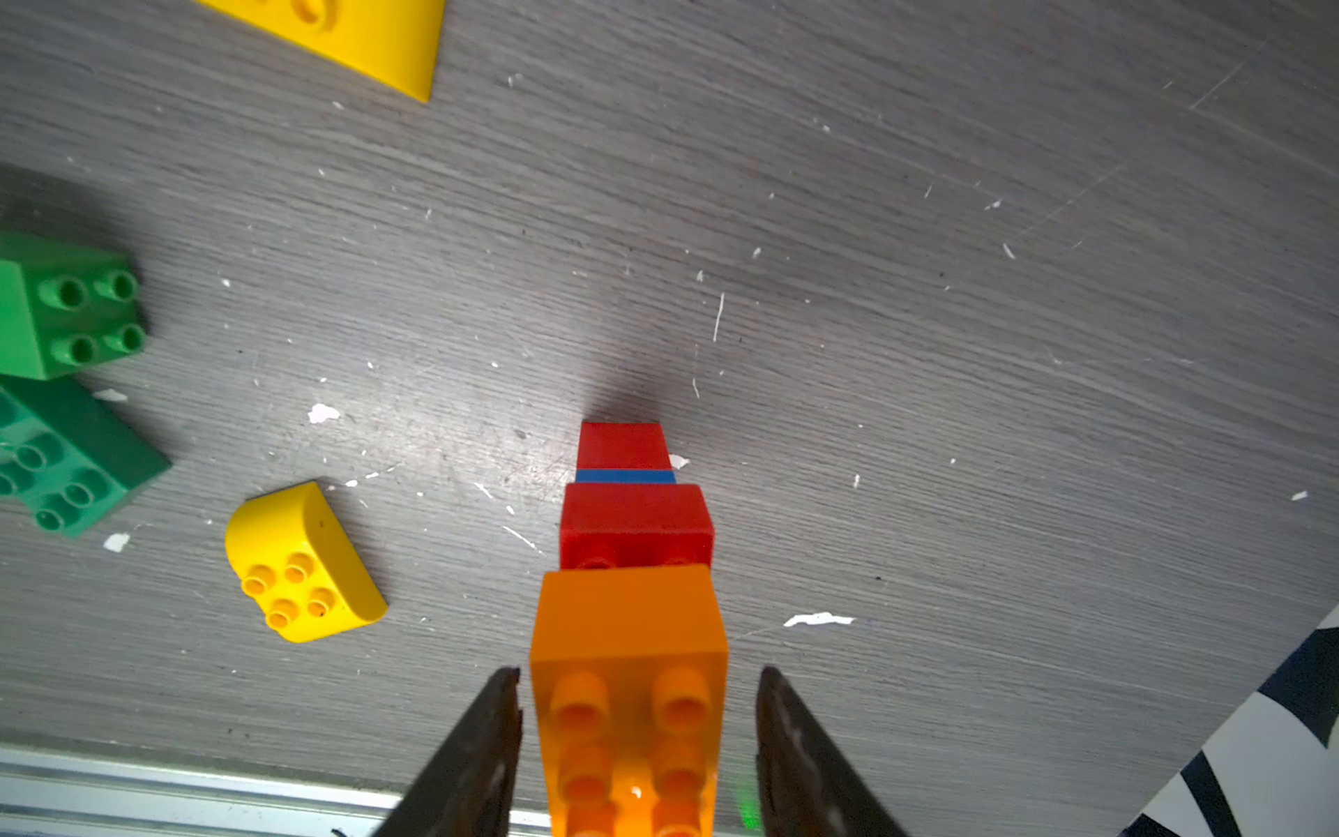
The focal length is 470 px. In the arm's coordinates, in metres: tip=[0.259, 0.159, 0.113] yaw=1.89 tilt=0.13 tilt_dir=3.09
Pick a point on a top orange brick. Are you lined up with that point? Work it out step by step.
Top orange brick: at (630, 637)
Spot straight below the gripper: (648, 690)
Gap right in the picture ≈ -0.004 m
Gap up in the picture ≈ 0.026 m
Picture right, in the arm's axes = (cos(yaw), sin(yaw)) = (cos(1.89), sin(1.89)) = (-0.314, 0.949)
Picture up, in the arm's axes = (-sin(yaw), cos(yaw)) = (-0.949, -0.314)
Move = gap right · picture right + gap up · picture up = -0.004 · (-0.314, 0.949) + 0.026 · (-0.949, -0.314) = (-0.023, -0.012) m
Target = tip + move = (0.259, 0.159) + (-0.023, -0.012) = (0.236, 0.147) m
Length of the move = √((-0.023)² + (-0.012)²) = 0.026 m
Lined up (within 0.02 m)? 0.026 ≥ 0.02, so no
